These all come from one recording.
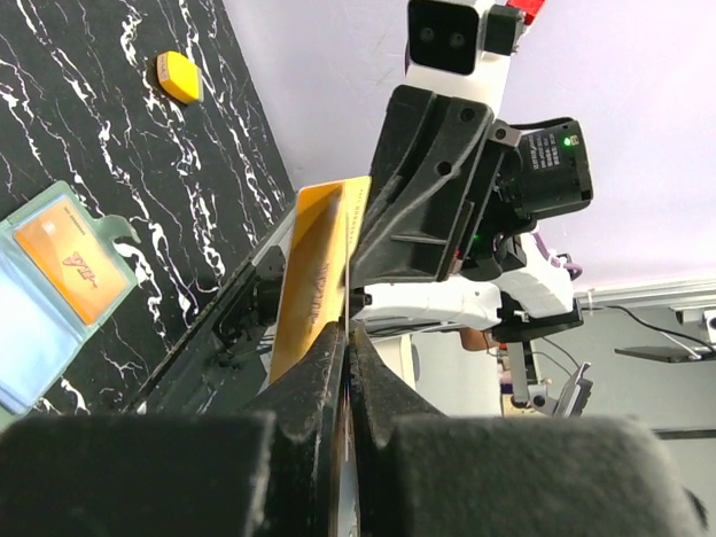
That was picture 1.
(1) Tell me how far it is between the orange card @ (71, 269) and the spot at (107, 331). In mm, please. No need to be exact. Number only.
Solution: 62
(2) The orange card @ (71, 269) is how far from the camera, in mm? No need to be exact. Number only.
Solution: 334
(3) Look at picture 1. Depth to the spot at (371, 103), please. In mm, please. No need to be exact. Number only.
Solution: 704
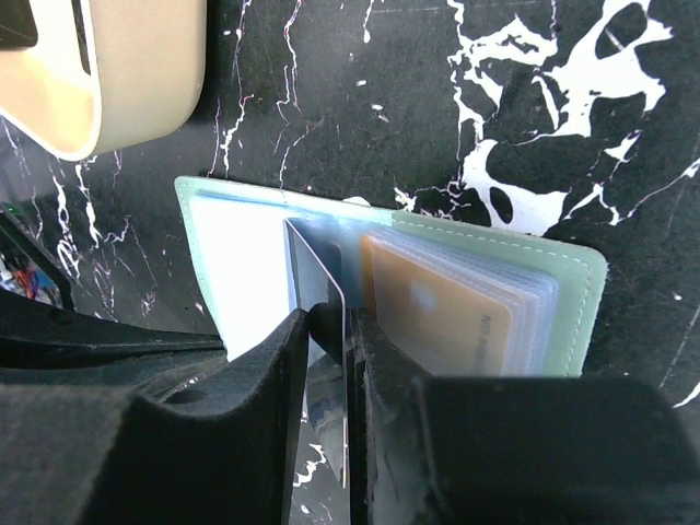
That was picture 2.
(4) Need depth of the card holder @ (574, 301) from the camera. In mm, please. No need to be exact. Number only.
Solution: 106
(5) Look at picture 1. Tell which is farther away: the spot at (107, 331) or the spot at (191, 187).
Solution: spot at (191, 187)
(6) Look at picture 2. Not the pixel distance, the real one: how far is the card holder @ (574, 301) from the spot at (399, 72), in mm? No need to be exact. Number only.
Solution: 73
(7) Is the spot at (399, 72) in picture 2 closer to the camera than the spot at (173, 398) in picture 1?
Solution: Yes
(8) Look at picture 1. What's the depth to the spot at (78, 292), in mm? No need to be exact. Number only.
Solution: 336
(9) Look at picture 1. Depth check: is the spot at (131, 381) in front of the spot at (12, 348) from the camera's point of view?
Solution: No
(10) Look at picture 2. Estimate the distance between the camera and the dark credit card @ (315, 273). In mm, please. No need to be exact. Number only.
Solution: 147
